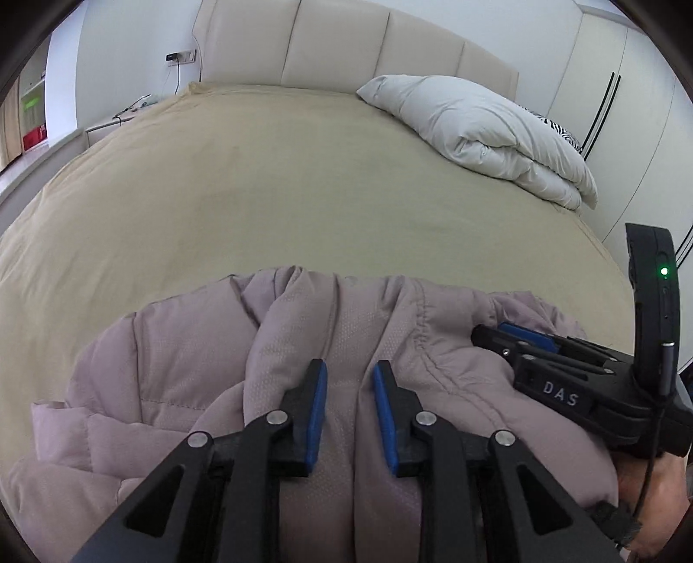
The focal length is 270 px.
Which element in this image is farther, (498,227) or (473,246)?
(498,227)

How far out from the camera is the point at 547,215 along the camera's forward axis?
1.824 feet

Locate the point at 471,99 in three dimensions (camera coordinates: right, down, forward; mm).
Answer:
(343, -548, 514)

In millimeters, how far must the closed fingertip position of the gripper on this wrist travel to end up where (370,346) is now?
16

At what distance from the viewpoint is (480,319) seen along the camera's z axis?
0.540ft

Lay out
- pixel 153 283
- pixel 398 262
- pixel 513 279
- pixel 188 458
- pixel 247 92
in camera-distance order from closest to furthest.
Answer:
1. pixel 188 458
2. pixel 153 283
3. pixel 398 262
4. pixel 513 279
5. pixel 247 92

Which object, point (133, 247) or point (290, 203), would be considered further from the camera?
point (290, 203)

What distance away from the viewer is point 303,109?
677mm

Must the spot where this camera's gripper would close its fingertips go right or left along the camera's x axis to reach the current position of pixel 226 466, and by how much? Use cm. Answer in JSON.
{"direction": "left", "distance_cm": 3.3}

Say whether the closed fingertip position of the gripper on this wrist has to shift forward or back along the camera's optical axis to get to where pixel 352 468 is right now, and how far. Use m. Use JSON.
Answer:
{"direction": "back", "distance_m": 0.045}

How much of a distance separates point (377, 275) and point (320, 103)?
2.983 ft

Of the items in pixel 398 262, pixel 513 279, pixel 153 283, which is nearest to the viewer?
pixel 153 283

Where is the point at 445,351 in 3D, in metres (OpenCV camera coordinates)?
(0.058, 0.030, 0.145)

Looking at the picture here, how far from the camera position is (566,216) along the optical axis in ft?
2.11

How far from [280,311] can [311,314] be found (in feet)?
0.05

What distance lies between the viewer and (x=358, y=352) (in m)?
0.13

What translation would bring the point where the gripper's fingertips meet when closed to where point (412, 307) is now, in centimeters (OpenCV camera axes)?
(3.8, -3.0, 2.0)

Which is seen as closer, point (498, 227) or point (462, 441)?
point (462, 441)

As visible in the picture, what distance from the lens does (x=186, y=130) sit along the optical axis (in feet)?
1.34

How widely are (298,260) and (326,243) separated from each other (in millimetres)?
39

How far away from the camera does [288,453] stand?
6.4 cm

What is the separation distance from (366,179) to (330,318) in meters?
0.30

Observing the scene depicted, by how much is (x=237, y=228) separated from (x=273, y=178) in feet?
0.40

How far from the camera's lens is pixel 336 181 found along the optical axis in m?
0.34

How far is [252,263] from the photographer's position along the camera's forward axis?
0.669ft

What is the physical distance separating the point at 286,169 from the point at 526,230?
45.9 cm

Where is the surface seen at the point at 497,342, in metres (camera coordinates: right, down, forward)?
(0.094, 0.027, 0.145)
